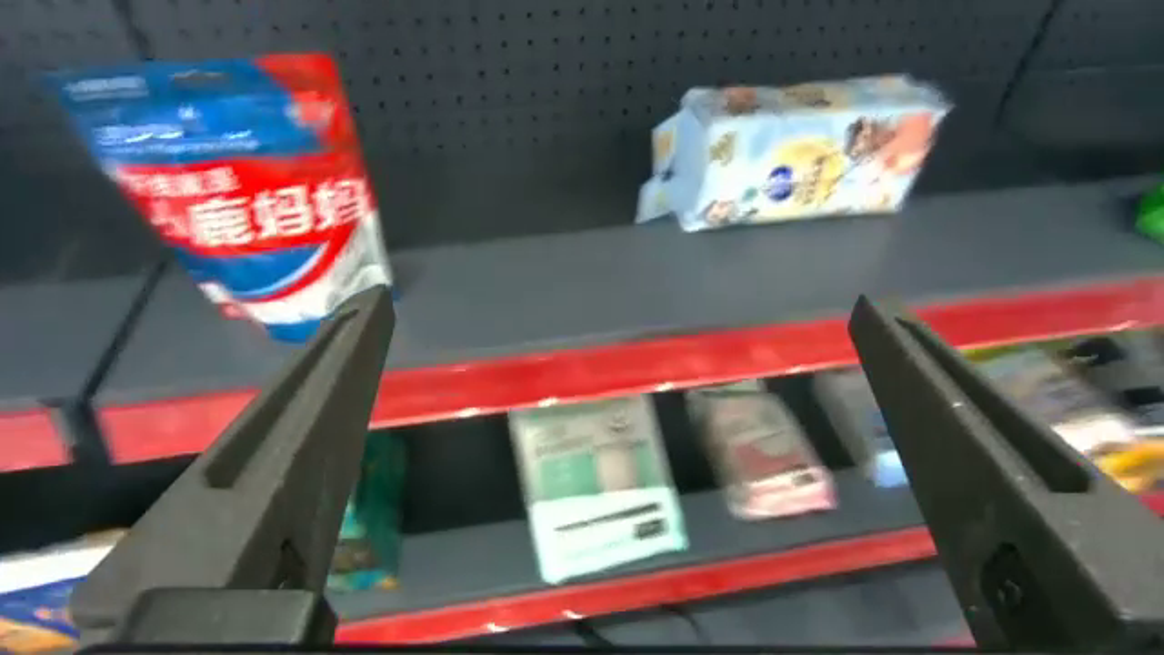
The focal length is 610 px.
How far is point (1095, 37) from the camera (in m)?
0.678
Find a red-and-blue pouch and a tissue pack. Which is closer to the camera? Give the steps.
Red-and-blue pouch: at (239, 191), depth ≈ 35.8 cm
Tissue pack: at (799, 150), depth ≈ 47.9 cm
Compare the depths: 35.8 < 47.9
Closer to the camera: red-and-blue pouch
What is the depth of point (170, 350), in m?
0.426
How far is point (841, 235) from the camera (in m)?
0.514
